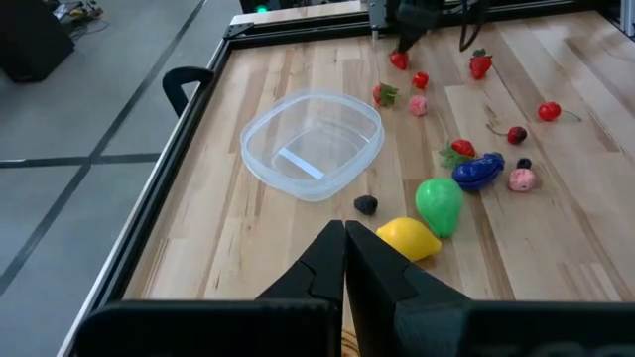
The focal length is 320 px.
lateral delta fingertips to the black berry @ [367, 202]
Close to 4.5 centimetres right.
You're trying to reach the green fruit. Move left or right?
It's right for the green fruit.
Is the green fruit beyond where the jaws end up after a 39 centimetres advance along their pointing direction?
No.
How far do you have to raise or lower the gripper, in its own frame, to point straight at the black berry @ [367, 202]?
It's 9.8 centimetres down.
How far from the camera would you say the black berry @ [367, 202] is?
About 38.1 centimetres from the camera.
